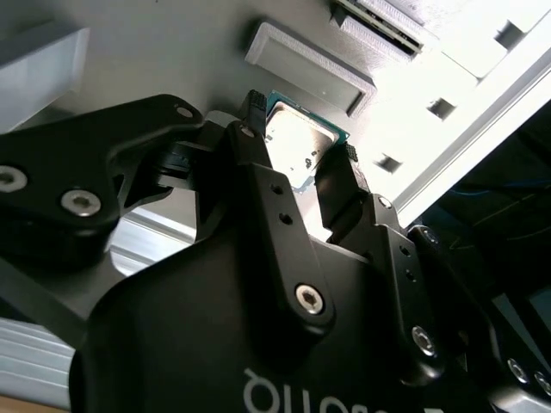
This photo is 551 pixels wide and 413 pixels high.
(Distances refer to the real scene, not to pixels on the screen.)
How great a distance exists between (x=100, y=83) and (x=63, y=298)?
5.37 inches

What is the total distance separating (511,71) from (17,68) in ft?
0.69

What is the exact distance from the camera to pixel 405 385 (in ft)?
0.23

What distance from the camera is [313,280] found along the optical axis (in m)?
0.07

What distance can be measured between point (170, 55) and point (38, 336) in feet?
1.08

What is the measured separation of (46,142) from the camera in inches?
2.83

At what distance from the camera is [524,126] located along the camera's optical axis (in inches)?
40.26

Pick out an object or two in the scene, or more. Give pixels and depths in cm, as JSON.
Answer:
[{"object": "cpu", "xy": [297, 142], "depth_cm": 15.0}]

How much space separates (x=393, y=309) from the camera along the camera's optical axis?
80 millimetres

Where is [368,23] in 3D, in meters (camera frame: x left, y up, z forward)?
(-0.035, 0.068, 0.126)

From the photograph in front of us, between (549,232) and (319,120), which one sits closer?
(319,120)

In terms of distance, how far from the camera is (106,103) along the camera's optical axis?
17.1 cm

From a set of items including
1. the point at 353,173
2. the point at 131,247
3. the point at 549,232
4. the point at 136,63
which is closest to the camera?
the point at 353,173

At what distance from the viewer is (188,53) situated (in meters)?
0.15

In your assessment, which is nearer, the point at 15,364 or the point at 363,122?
the point at 363,122

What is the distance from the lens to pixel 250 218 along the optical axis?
8.4cm

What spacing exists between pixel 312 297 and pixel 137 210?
0.19 meters

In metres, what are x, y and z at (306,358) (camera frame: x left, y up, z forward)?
(-0.006, -0.030, 0.066)
